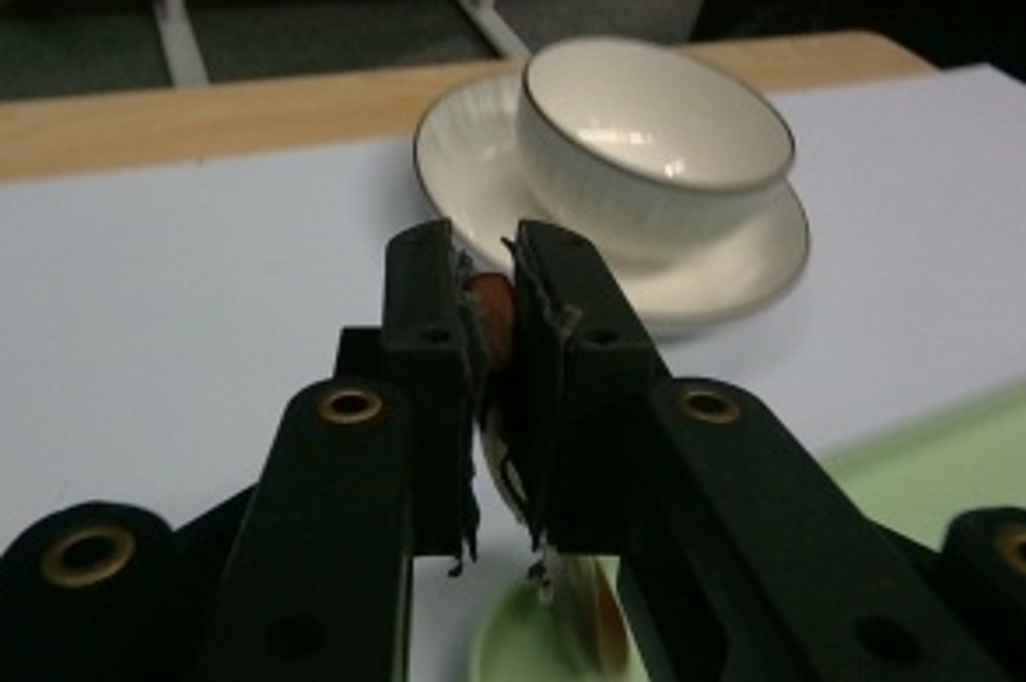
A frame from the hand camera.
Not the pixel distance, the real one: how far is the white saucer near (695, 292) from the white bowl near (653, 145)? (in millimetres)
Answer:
approx 76mm
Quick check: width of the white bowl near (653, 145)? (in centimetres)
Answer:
That'd be about 11.0cm.
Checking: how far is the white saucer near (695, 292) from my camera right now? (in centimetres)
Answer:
It's roughly 32.2cm from the lens.
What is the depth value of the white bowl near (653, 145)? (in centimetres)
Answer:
Approximately 35.6cm.
